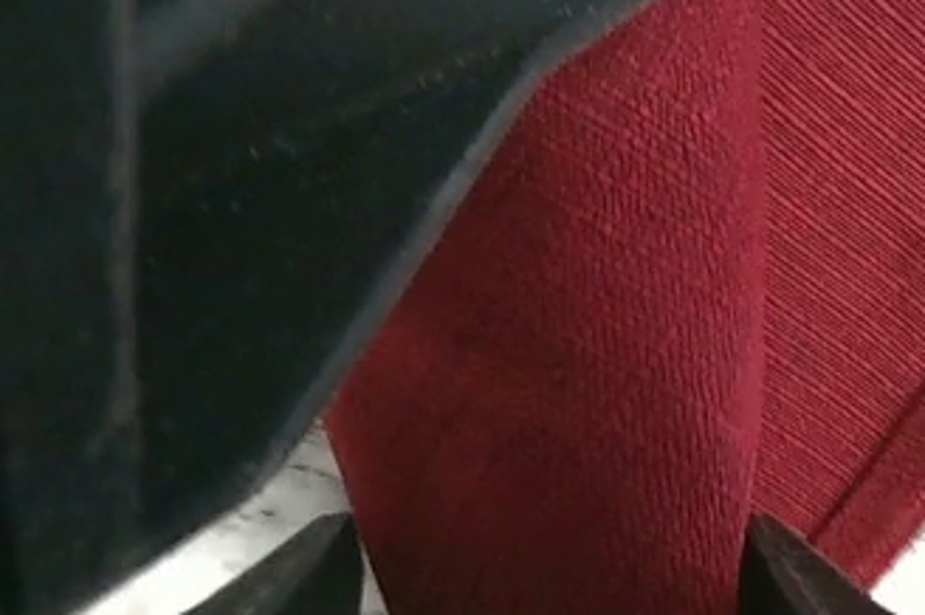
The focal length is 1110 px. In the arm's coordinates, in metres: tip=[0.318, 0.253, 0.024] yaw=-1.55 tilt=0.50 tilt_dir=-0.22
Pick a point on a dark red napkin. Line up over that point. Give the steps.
Dark red napkin: pixel (785, 246)
Spot straight below the gripper: (543, 538)
Error right in the picture: about 0.033 m
Error up in the picture: about 0.036 m
Picture right, in the arm's axes = (cos(yaw), sin(yaw)) = (cos(-1.55), sin(-1.55)) = (0.021, -1.000)
Picture up, in the arm's axes = (-sin(yaw), cos(yaw)) = (1.000, 0.021)
Move = error right * picture right + error up * picture up = 0.033 * (0.021, -1.000) + 0.036 * (1.000, 0.021) = (0.037, -0.032) m
New position = tip + move = (0.318, 0.253) + (0.037, -0.032) = (0.355, 0.221) m
Distance to move = sqrt(0.037^2 + (-0.032)^2) = 0.049 m
Lined up before moving (within 0.02 m)? 0.049 >= 0.02, so no
